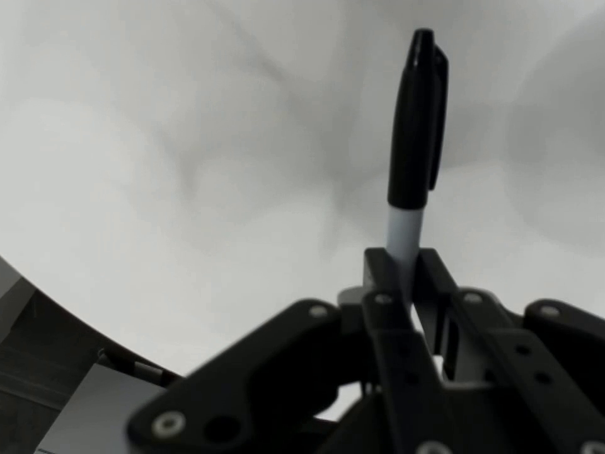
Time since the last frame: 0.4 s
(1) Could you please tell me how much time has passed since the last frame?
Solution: 0.4 s
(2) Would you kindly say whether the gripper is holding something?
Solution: Yes, it is.
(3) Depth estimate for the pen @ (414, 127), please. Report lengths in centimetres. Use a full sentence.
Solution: Relative to the camera, the pen @ (414, 127) sits at a depth of 14.7 cm.
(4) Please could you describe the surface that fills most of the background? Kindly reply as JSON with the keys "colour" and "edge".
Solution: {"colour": "white", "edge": "curved"}
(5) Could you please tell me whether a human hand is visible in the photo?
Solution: No, there isn't one.
